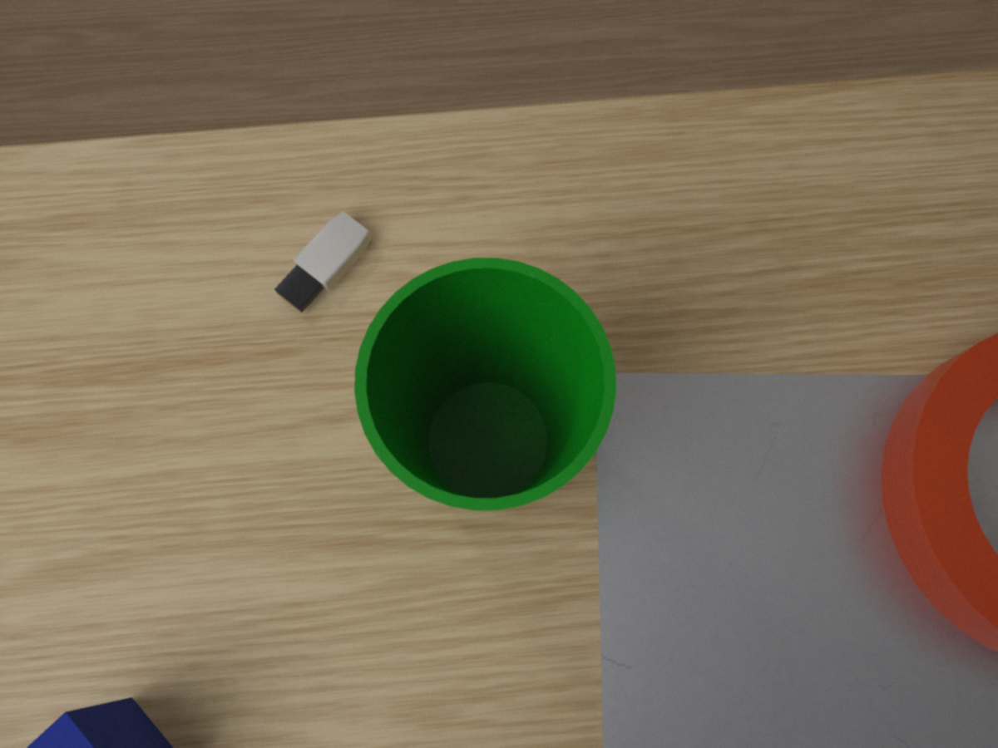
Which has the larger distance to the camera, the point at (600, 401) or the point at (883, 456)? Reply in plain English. Depth comparison of the point at (600, 401) and the point at (883, 456): the farther is the point at (883, 456).
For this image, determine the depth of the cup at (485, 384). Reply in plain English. In camera coordinates, the cup at (485, 384) has a depth of 30.8 centimetres.
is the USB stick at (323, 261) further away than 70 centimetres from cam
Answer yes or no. no
